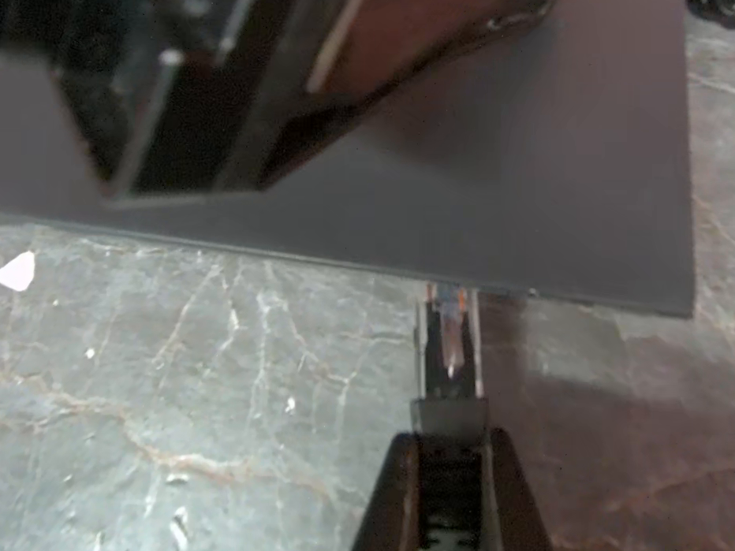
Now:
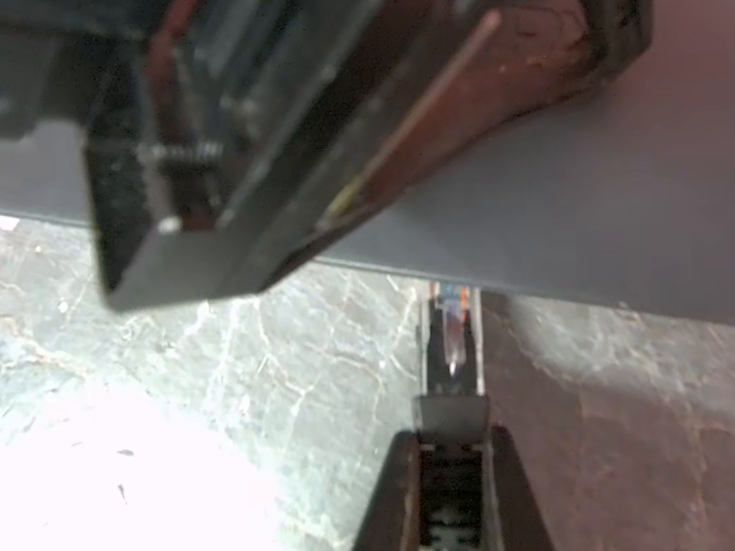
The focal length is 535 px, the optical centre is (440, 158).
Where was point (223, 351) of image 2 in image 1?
[260, 359]
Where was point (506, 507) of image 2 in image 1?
on the gripper
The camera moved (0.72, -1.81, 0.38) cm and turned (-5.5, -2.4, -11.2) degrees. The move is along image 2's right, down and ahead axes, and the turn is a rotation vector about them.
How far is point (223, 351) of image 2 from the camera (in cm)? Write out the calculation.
Same point in image 1: (260, 359)
Lens distortion: small, but non-square pixels can throw off triangulation
Depth by eye ≈ 11.8 cm
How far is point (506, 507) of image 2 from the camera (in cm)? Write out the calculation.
Same point in image 1: it moves with the camera, so can't triangulate
Depth by eye ≈ 7.2 cm
